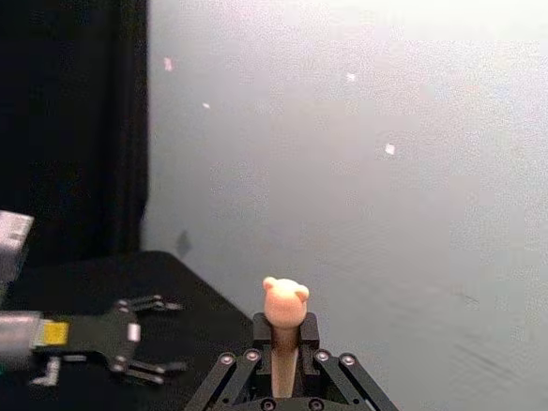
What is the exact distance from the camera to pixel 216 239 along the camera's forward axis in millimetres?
771

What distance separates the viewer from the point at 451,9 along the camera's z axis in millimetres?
394

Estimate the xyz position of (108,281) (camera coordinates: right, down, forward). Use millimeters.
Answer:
(-340, 155, 748)

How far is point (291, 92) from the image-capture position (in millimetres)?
580

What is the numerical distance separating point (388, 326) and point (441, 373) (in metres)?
0.08

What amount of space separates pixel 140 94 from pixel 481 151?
0.81m

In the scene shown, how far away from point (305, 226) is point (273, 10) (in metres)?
0.35

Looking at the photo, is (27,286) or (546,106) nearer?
(546,106)

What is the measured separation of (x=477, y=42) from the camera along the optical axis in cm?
37.9

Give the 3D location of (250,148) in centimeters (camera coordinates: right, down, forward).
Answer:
(-4.3, -10.2, 66.7)

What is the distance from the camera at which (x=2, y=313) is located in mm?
356

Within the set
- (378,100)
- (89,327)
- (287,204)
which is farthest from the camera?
(287,204)

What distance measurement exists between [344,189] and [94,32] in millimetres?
729

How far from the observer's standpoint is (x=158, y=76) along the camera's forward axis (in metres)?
0.90

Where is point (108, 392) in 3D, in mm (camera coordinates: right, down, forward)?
(-218, 247, 478)

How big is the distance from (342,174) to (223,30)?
38.4 centimetres

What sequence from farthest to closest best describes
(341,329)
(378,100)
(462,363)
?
(341,329)
(378,100)
(462,363)

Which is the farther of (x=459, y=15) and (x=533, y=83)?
(x=459, y=15)

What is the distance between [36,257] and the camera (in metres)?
0.90

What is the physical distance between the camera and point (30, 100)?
31.87 inches

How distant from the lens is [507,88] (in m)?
0.36

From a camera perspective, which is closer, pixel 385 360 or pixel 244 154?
pixel 385 360

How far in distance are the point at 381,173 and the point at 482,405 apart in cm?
28.5
